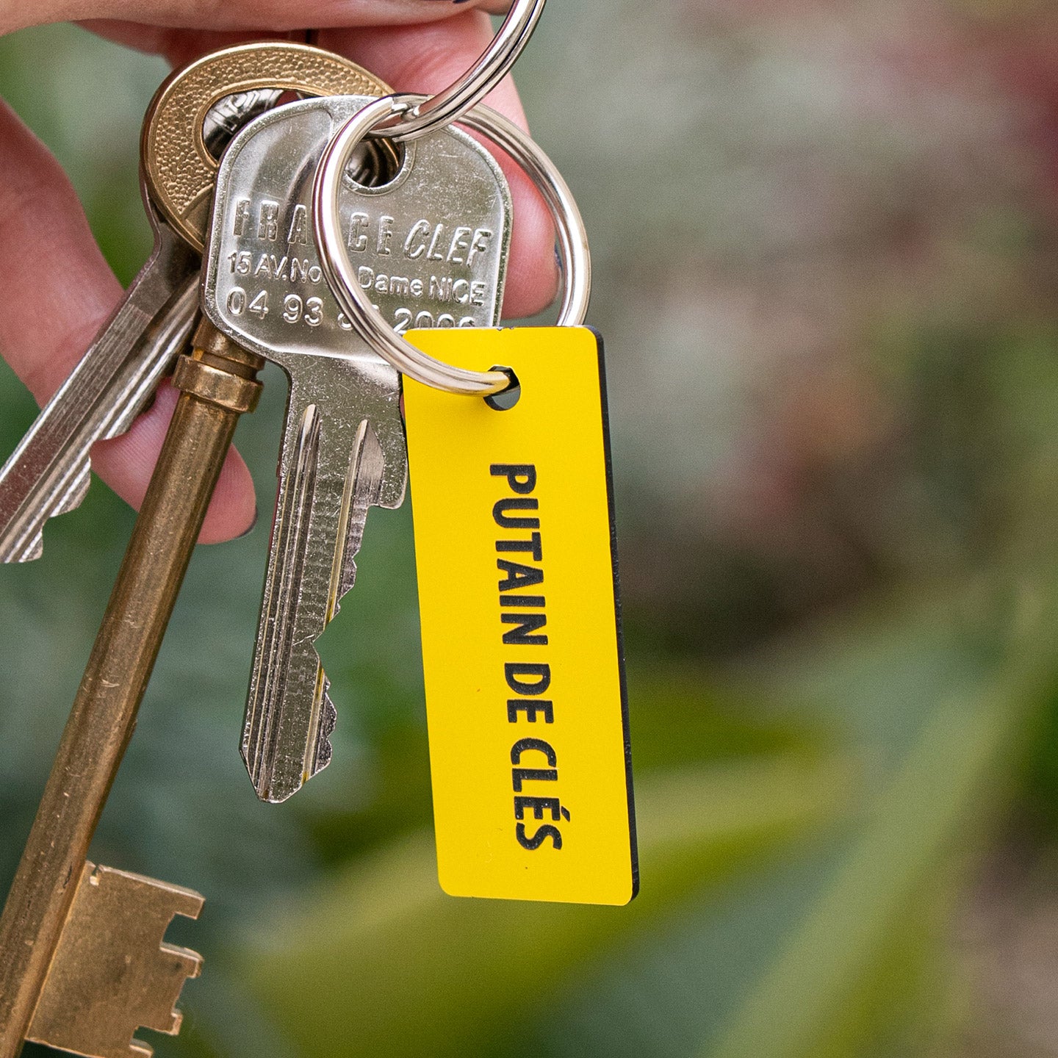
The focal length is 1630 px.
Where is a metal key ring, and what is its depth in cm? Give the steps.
Pixel: (363, 305)
Edges: (314, 228), (589, 260)
Span in the image = sqrt((589 - 314)**2 + (260 - 228)**2) = 277 px
Real span ~ 2.3 cm
Distance from the camera = focal length * real span / span in the image = 1630 * 2.3 / 277 = 13.5 cm
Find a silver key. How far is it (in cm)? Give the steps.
Pixel: (336, 372)
Edges: (278, 800), (362, 101)
Span in the image = sqrt((362 - 278)**2 + (800 - 101)**2) = 704 px
Real span ~ 6.3 cm
Distance from the camera = focal length * real span / span in the image = 1630 * 6.3 / 704 = 14.6 cm
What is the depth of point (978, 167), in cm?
19.5
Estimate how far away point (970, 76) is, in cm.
19.4
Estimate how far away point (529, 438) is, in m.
0.137
